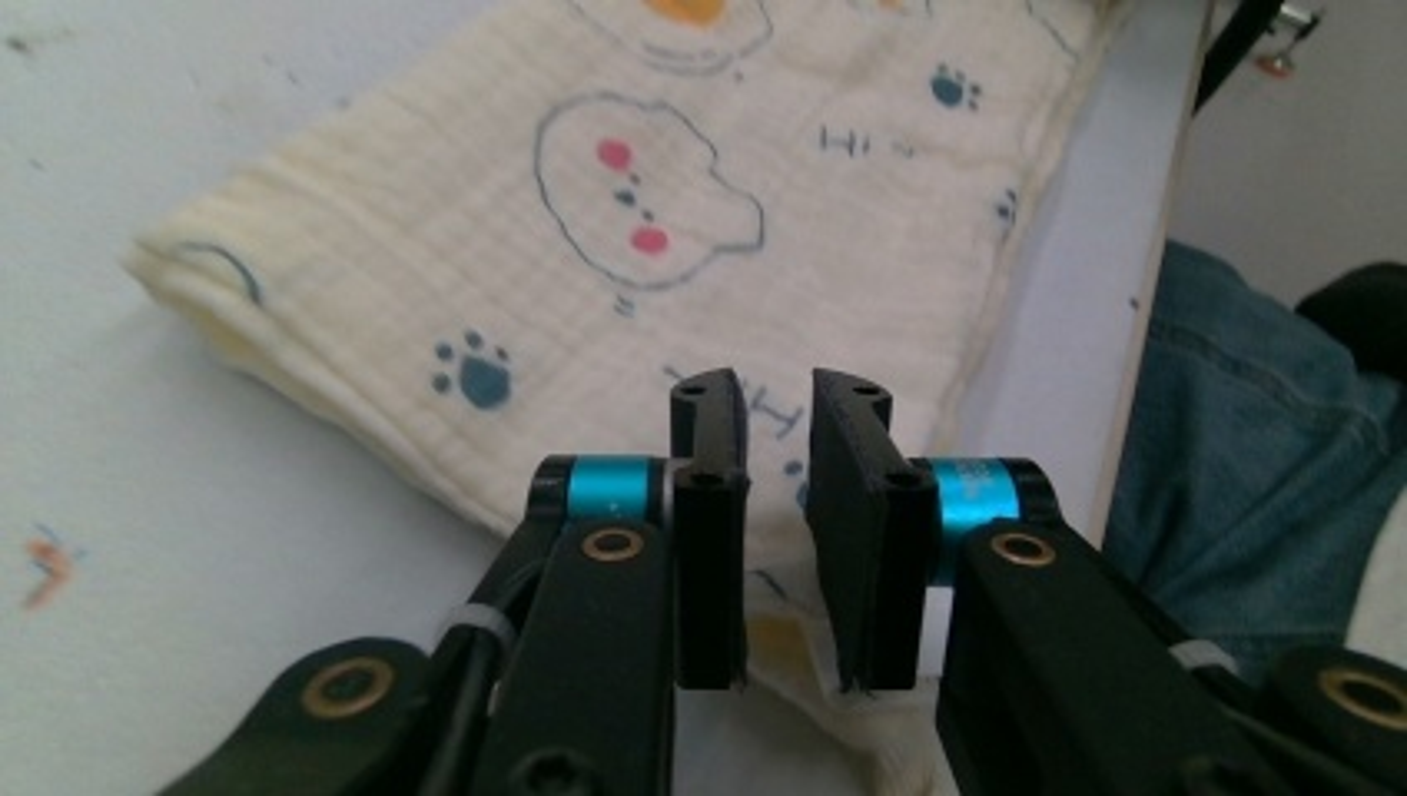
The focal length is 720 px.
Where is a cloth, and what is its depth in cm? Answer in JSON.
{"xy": [662, 190], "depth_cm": 17.3}
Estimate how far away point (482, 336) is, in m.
0.138
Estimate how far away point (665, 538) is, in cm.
7.0
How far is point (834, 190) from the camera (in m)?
0.186
